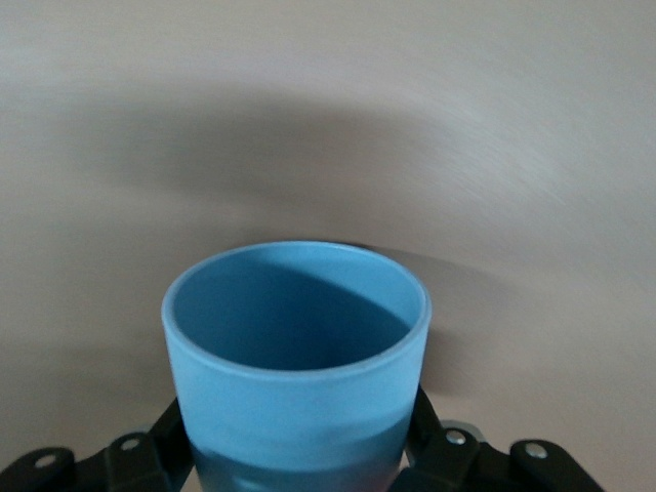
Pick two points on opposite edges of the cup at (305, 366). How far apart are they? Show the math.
Physical size ~ 6.6 cm
Endpoints: (171, 366), (420, 366)
Apparent size = 420 - 171 = 249 px
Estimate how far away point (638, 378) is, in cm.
16.7
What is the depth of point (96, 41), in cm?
15.2
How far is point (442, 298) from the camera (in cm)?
16.6
